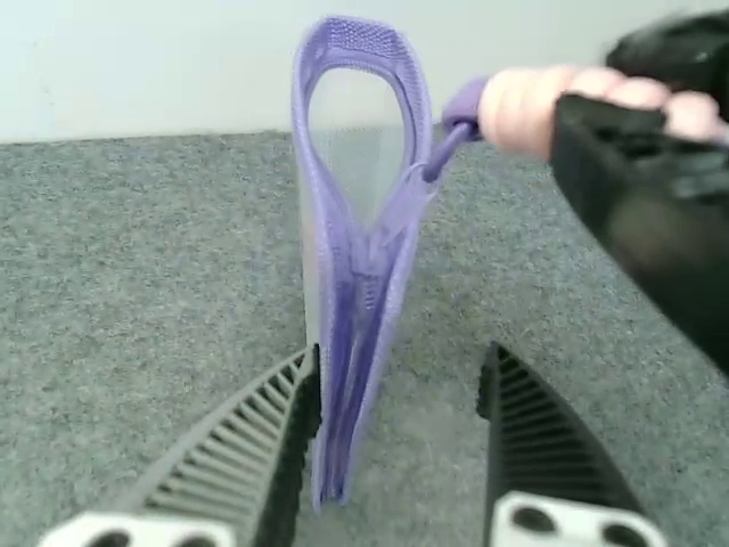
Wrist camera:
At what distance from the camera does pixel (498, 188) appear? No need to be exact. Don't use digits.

Forty-nine centimetres.

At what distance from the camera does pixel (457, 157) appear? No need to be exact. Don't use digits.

Fifty centimetres.

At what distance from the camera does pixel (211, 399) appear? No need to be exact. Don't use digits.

Thirty centimetres.

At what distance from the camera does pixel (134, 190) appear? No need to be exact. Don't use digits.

Thirty-eight centimetres.

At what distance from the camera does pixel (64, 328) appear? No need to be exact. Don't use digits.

Thirty-one centimetres.

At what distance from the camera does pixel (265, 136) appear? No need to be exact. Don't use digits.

Forty-five centimetres.

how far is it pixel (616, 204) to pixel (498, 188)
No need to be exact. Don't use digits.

Forty-four centimetres.

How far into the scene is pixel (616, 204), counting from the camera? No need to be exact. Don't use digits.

Seven centimetres.

